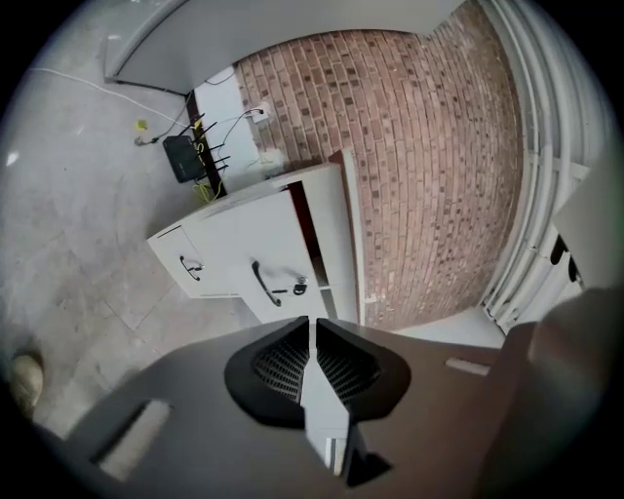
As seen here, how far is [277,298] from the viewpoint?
28.9cm

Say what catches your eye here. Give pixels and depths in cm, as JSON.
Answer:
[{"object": "drawer fronts", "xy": [263, 263], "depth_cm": 24.5}, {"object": "brick wall", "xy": [430, 165], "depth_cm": 68.1}]

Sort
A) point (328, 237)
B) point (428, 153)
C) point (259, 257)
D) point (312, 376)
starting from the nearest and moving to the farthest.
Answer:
point (259, 257)
point (328, 237)
point (428, 153)
point (312, 376)

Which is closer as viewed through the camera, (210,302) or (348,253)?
(348,253)

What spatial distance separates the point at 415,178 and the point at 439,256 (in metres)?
0.704

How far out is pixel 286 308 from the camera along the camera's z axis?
314mm

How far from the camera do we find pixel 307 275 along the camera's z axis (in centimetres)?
25.3

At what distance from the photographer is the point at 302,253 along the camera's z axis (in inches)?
9.06

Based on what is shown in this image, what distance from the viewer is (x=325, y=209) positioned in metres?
0.306

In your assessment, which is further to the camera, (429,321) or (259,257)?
(429,321)

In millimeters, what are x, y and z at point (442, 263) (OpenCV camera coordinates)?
(1144, 130, 1030)

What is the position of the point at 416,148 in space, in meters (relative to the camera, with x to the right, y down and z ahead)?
(0.616, -0.584, 0.648)

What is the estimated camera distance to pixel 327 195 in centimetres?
29.0

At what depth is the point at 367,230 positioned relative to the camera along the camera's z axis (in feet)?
3.109

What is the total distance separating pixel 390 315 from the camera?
1416 millimetres

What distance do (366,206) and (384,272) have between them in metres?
0.584

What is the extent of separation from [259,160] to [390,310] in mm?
1740

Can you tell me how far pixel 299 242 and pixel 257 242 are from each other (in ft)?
0.219
